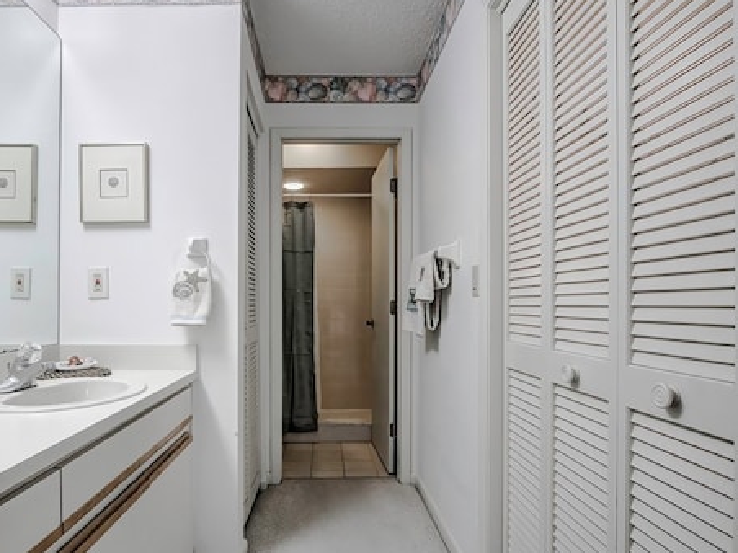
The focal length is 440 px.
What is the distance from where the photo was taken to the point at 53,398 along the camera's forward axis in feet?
4.17

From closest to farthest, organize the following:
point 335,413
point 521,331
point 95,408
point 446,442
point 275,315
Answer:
point 95,408, point 521,331, point 446,442, point 275,315, point 335,413

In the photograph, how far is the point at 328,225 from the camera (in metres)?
4.07

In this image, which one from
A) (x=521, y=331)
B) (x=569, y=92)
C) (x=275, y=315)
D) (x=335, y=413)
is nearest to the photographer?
(x=569, y=92)

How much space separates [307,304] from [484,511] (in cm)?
248

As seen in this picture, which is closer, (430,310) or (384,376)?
(430,310)

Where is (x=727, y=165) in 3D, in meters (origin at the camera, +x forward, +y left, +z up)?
(0.74, -0.53, 0.16)

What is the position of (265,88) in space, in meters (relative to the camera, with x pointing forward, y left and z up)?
(2.58, 0.63, 1.12)

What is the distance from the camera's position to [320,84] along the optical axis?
8.67 ft

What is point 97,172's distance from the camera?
1.61m

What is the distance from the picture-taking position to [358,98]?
2.67m

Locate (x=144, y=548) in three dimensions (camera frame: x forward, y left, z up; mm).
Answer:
(1147, 641, -778)

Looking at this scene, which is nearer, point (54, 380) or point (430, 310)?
point (54, 380)

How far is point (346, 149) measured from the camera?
138 inches

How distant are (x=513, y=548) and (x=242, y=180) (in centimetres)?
162

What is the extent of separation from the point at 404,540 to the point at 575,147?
1783 mm

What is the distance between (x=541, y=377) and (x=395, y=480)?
1753mm

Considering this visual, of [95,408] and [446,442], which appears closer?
[95,408]

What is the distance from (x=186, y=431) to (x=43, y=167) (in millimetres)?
1150

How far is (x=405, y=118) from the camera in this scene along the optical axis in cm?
270

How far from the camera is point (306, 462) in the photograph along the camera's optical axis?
9.67 ft

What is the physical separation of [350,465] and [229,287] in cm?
181

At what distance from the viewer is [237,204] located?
168cm
